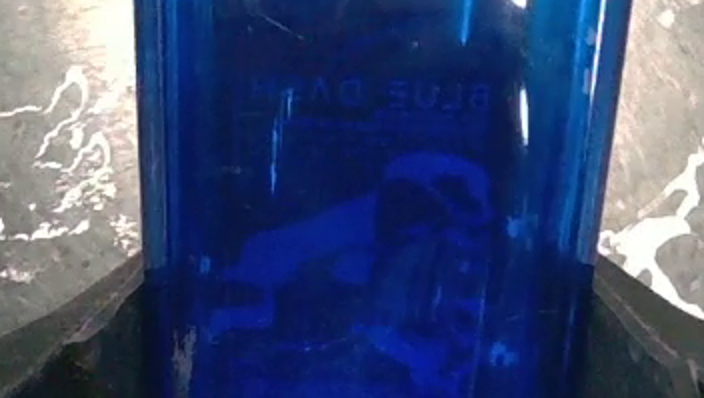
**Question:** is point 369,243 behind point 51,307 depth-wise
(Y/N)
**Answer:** N

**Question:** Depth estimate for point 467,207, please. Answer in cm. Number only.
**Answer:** 10.6

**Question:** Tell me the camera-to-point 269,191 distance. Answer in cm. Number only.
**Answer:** 10.6

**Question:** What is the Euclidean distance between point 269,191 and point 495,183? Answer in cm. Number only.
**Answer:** 2.8

